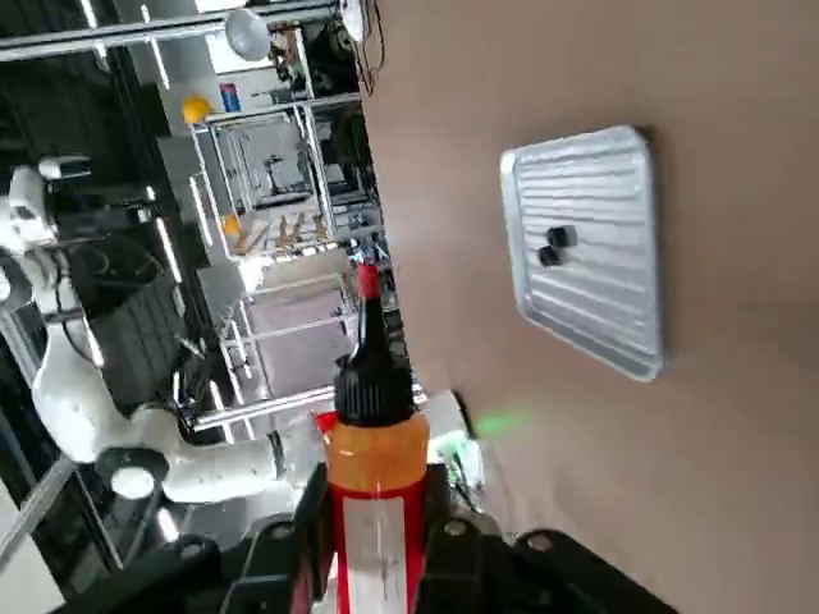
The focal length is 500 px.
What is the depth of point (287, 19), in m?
1.345
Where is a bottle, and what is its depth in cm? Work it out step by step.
Position in the image: (376, 441)
Opposite edges: (325, 439), (428, 439)
Apparent span = 428 − 325 = 103 px
Actual span ≈ 2.8 cm
Depth = focal length × actual span ÷ apparent span = 500 × 2.8 ÷ 103 = 13.6 cm
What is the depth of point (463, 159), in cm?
72.9
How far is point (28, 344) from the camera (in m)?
1.465
